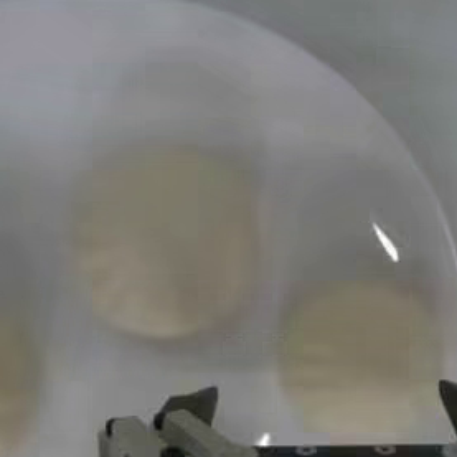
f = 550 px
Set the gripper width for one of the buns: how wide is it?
80 millimeters.
